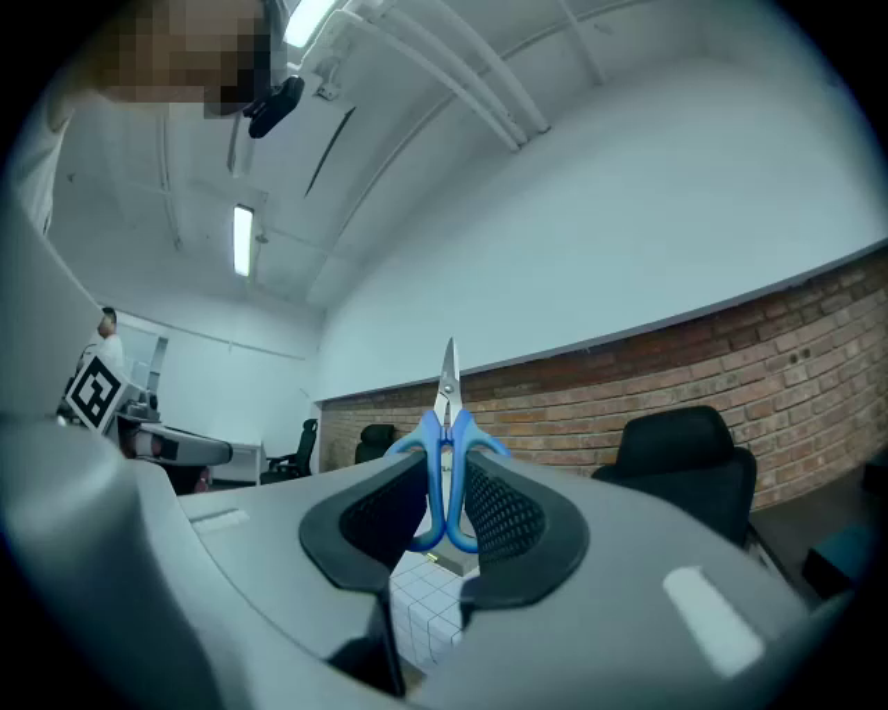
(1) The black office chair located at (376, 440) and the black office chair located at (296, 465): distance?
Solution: 161.7 centimetres
